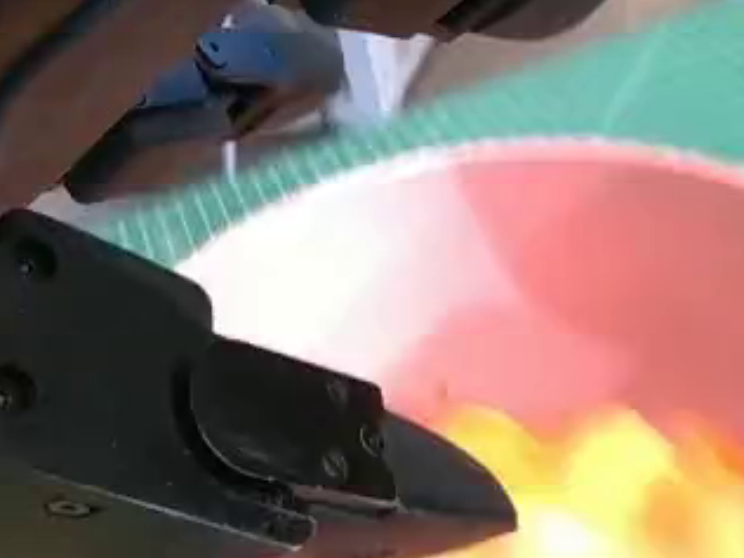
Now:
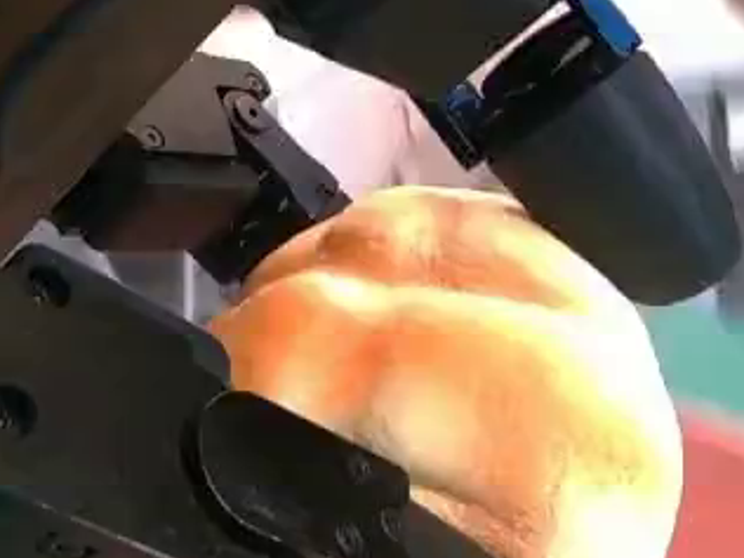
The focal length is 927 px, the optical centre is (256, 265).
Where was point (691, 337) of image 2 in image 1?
out of view
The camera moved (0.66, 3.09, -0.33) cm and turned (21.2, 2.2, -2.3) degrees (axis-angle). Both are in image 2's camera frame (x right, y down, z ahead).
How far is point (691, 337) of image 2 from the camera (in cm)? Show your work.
In image 1: out of view, so can't triangulate
Estimated depth ≈ 45.8 cm
